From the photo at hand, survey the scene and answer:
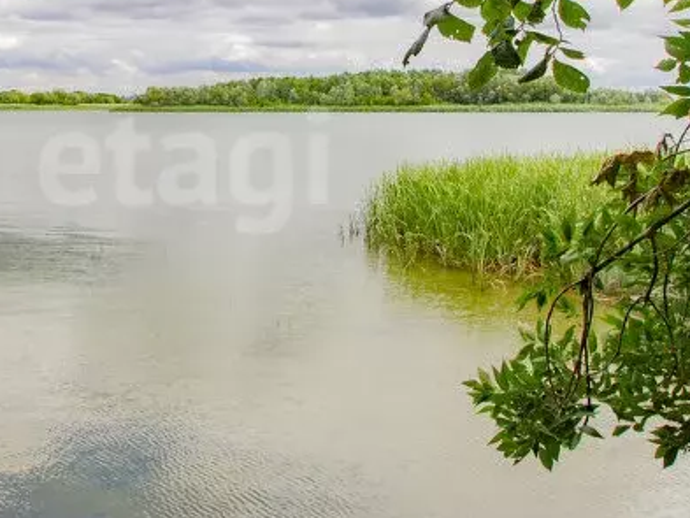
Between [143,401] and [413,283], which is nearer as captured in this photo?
[143,401]

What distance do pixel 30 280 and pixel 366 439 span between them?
20.5ft

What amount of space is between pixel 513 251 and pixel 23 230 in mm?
7921

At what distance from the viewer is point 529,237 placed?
1246 centimetres

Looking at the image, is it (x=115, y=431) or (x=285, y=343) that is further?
(x=285, y=343)

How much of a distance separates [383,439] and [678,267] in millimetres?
4026

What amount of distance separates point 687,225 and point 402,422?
4462 mm

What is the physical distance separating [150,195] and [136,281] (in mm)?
11328

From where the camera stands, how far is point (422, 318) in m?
10.1

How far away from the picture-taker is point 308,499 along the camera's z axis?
5.47 meters

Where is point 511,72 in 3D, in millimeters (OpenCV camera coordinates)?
(255, -295, 1524)

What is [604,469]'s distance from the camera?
6116 mm

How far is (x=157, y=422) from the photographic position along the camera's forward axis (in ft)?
21.7

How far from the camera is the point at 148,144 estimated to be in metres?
42.1

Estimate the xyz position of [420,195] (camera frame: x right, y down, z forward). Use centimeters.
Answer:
(104, -96, 1418)

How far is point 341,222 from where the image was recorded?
57.3ft

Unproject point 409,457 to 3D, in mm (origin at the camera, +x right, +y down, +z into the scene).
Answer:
(365, 1216, 6235)

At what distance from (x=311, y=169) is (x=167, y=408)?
24342 mm

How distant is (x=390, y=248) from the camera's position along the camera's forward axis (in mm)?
14261

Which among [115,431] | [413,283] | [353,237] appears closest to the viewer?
[115,431]

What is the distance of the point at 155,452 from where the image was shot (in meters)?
6.04

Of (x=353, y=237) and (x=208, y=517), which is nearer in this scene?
(x=208, y=517)

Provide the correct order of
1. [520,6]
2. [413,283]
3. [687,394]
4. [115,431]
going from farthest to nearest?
[413,283] > [115,431] > [687,394] > [520,6]
